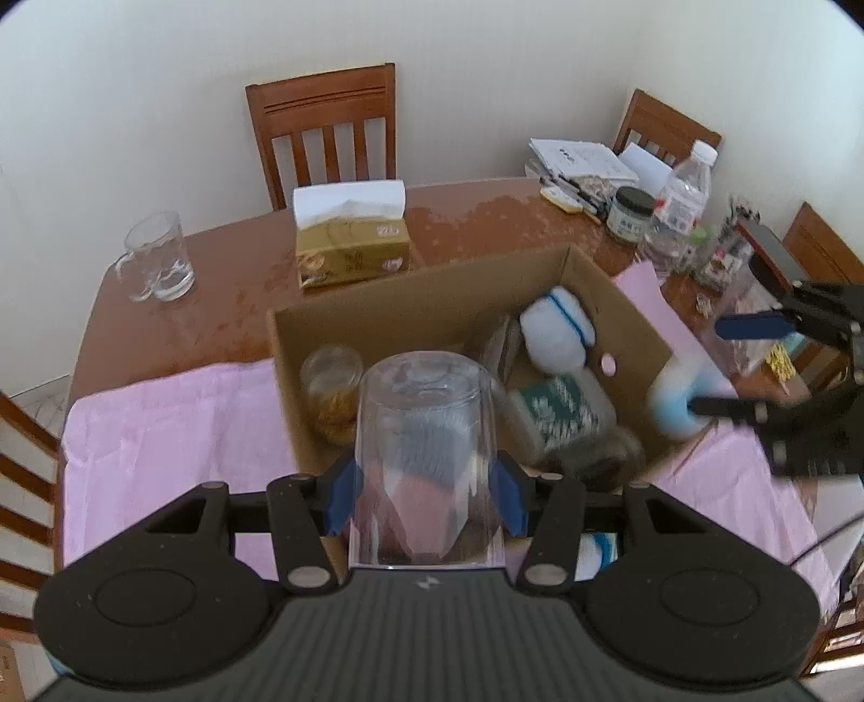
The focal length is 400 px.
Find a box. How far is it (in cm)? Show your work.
Pixel: (337, 249)
Edges: (296, 257), (409, 241)
Apparent size = sqrt((409 - 296)^2 + (257 - 241)^2) = 114 px
Real size: about 12.8 cm
Distance from the camera = focal length * real size / apparent size = 400 * 12.8 / 114 = 44.9 cm
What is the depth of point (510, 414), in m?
0.327
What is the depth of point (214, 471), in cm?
30.5
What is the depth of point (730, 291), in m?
0.382
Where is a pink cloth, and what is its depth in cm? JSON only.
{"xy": [139, 444], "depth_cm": 31.0}
